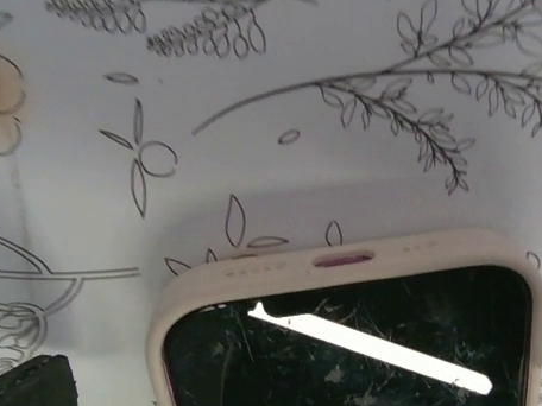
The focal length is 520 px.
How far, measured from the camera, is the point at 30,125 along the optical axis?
9.1 centimetres

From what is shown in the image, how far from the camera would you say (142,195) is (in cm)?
9.6

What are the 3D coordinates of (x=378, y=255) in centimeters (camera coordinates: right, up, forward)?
(2.0, -1.0, 9.4)

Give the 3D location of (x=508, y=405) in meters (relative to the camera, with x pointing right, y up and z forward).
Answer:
(0.049, -0.042, 0.104)

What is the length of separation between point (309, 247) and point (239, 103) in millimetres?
31

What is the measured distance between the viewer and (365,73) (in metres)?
0.088

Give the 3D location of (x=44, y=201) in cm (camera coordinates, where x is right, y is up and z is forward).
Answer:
(-4.1, 0.0, 9.6)

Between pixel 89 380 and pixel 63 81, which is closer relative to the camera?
pixel 63 81

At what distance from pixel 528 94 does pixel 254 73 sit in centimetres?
5.0

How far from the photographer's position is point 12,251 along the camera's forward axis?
0.100 meters

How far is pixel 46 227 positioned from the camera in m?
0.098

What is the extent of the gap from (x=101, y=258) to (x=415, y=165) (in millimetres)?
62

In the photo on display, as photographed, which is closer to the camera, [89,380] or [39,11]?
[39,11]

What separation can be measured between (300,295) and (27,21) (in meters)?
0.064

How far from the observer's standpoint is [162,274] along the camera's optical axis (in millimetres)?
103

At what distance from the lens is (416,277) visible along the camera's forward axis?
3.60 inches

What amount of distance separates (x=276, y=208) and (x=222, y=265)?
1.5cm

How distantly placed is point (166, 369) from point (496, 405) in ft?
0.220

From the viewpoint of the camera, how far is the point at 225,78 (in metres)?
0.088

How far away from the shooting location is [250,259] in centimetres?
9.8
